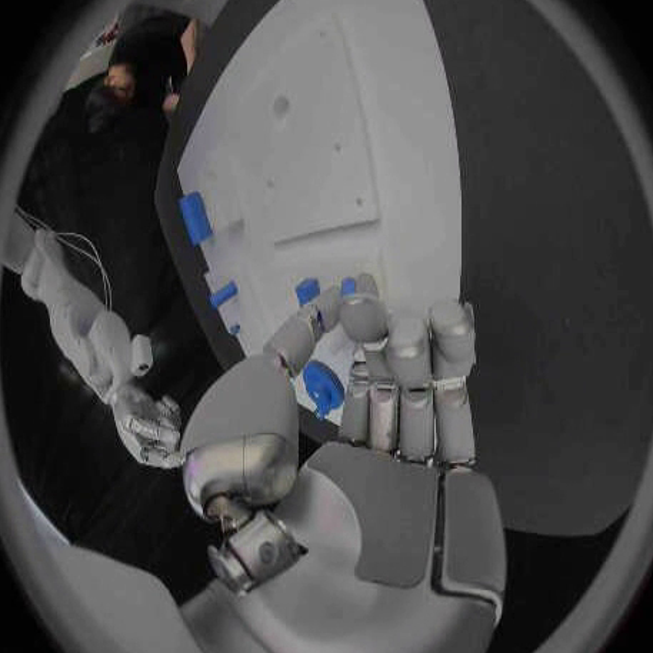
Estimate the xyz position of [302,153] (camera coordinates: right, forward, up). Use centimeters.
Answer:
(-1.8, 11.4, 9.6)

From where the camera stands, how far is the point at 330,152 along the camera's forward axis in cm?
10.3

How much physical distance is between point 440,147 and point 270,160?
4.84 inches

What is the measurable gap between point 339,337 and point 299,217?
9.4 cm

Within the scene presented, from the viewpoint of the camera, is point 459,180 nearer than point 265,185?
Yes

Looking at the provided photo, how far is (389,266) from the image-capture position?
12.5 cm

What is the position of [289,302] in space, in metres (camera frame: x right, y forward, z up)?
(-0.040, 0.204, 0.021)

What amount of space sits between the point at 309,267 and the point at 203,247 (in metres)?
0.27

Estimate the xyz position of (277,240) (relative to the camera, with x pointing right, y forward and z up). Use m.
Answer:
(-0.045, 0.168, 0.063)

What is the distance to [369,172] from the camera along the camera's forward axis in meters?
0.10

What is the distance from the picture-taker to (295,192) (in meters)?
0.13

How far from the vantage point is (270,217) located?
0.16 meters

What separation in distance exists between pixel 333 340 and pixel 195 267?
407mm

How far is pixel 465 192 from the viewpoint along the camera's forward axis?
8.0 cm

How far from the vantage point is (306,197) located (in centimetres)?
12.9

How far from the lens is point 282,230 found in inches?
6.26

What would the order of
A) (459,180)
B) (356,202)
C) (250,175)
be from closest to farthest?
1. (459,180)
2. (356,202)
3. (250,175)

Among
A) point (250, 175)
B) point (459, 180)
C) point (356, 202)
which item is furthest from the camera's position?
point (250, 175)

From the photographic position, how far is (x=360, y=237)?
128 millimetres

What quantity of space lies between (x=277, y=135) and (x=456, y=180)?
0.407 ft

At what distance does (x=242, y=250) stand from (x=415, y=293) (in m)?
0.20

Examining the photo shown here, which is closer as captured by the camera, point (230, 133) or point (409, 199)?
point (409, 199)
